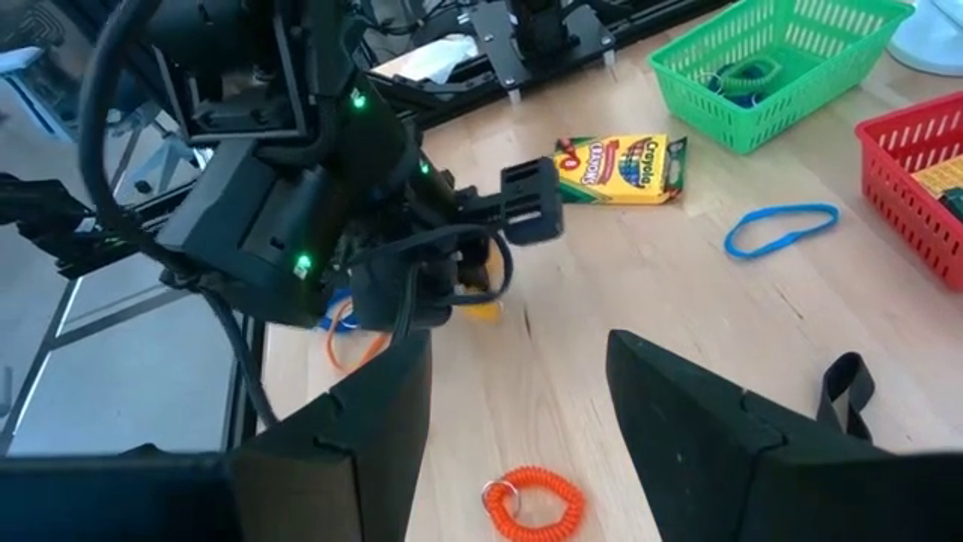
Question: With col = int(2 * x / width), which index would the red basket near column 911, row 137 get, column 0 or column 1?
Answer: column 1

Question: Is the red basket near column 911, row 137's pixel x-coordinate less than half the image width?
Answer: no

